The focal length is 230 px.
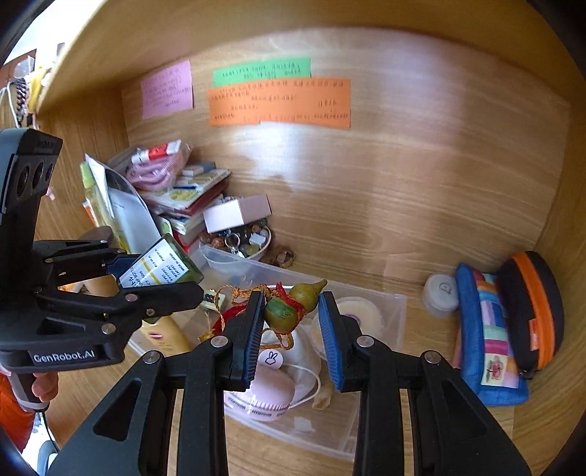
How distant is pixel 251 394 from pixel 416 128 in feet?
0.998

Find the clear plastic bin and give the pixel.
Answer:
[381, 304]

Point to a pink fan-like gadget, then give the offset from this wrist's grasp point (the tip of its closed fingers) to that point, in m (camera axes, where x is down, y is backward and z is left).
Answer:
(267, 395), offset (0.077, -0.011, 0.017)

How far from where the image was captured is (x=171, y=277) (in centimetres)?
12.3

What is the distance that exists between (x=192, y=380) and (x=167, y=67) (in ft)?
1.401

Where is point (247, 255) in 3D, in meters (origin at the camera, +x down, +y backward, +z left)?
(0.016, -0.306, 0.058)

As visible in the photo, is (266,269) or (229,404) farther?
(266,269)

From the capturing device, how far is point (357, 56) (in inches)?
7.01

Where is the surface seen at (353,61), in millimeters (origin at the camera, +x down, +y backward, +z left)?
(-202, -183, -71)

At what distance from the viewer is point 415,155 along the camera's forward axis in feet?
0.729

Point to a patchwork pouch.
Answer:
(487,337)

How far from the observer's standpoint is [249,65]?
22.4 cm

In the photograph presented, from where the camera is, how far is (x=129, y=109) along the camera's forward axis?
32.8 centimetres

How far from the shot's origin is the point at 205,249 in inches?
11.25

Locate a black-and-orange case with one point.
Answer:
(531, 311)

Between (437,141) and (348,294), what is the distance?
203 mm

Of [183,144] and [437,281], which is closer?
[437,281]

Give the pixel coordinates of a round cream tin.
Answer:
[361,315]

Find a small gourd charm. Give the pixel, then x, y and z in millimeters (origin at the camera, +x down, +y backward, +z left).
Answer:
(293, 306), at (32, -113, -2)

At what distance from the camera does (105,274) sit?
0.423ft

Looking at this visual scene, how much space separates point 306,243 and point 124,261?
0.268 metres

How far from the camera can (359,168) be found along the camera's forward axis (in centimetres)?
26.2
